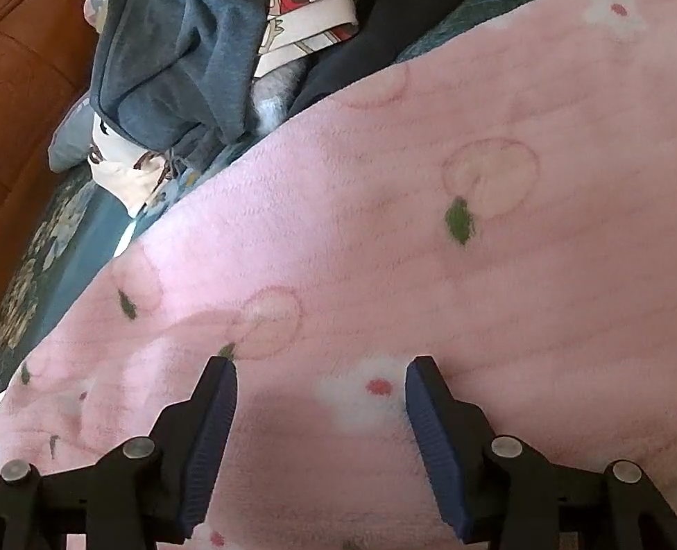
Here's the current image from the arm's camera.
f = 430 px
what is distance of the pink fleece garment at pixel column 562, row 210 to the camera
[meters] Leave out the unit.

0.120

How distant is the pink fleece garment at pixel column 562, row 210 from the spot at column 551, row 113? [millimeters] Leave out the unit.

42

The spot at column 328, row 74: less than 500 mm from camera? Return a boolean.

True

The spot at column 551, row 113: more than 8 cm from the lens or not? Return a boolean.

True

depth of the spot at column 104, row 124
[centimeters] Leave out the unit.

36.0

